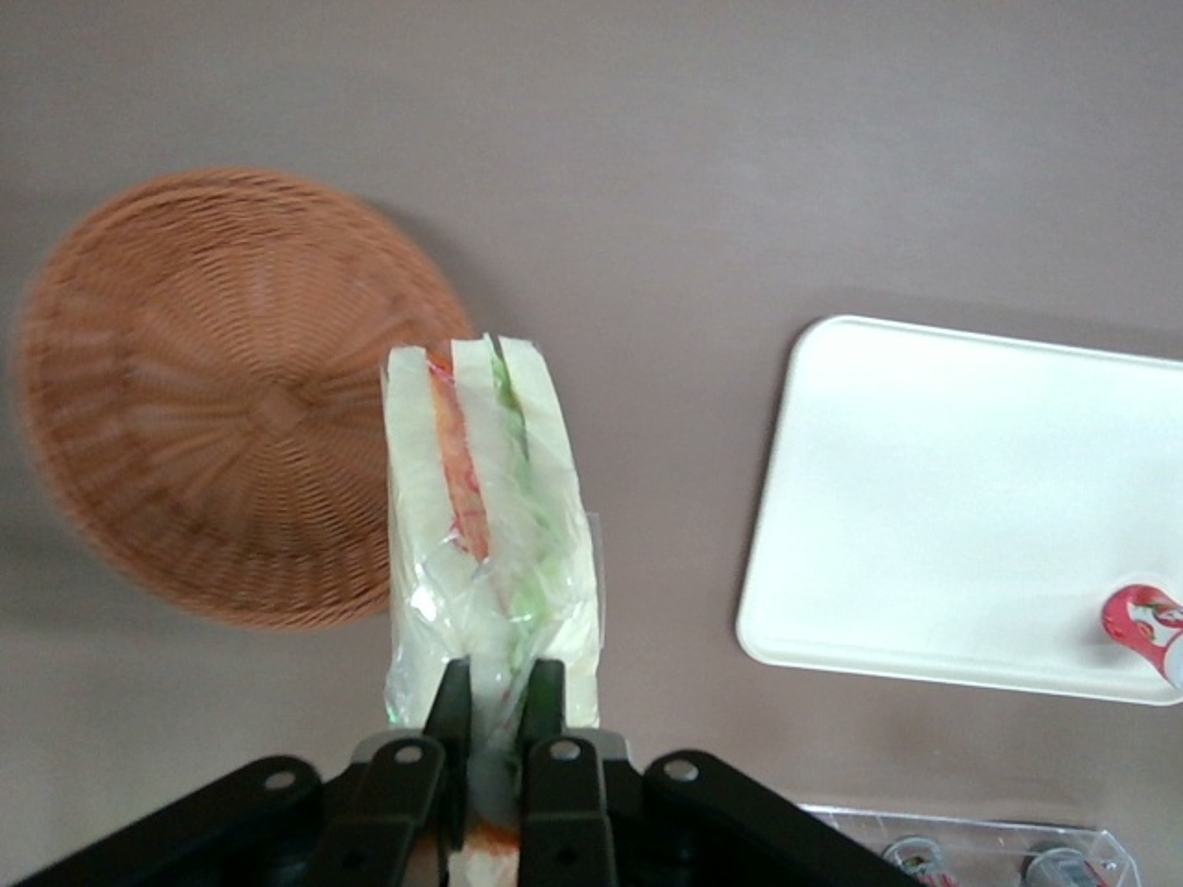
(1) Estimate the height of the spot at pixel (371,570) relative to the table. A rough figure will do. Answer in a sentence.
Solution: Measured up from the table, the spot at pixel (371,570) is at 4 cm.
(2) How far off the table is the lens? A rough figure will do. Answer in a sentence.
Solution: The camera is 49 cm above the table.
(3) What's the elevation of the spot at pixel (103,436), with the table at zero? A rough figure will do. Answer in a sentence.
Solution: The spot at pixel (103,436) is 2 cm above the table.
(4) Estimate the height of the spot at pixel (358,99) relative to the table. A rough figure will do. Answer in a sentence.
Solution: The spot at pixel (358,99) is 0 cm above the table.
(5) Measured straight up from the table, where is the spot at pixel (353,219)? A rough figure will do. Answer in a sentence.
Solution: The spot at pixel (353,219) is 5 cm above the table.
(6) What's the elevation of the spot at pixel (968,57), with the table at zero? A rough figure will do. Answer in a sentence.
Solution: The spot at pixel (968,57) is 0 cm above the table.
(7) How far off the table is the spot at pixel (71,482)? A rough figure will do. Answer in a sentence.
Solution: Relative to the table, the height of the spot at pixel (71,482) is 5 cm.
